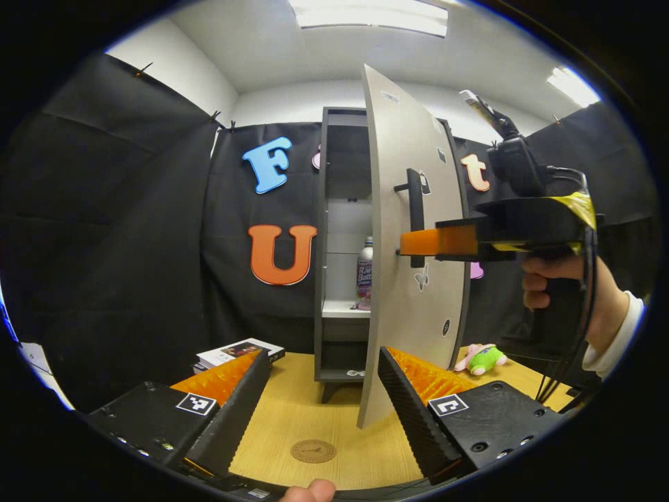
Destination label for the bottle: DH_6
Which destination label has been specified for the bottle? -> The destination label specified for the bottle is DH_6.
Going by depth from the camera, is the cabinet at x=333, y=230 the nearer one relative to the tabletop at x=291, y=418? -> No.
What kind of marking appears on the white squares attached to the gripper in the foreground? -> Black-and-white fiducial marker patterns.
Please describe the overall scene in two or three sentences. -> A tall, narrow cabinet stands with its door open on a light wooden surface, surrounded by black fabric backdrops decorated with colourful letters. A hand on the right operates a black gripper device positioned at the door handle, while another gripper's two jaws extend into the foreground. A bottle sits inside the cabinet, with books to the left and a plush toy to the right.
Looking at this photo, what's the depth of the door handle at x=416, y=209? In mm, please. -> 263
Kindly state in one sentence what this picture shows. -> The picture shows a fisheye view of an open cabinet on a wooden surface, with a hand-held gripper at its door handle and another gripper in the foreground.
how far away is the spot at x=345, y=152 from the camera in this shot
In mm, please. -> 767
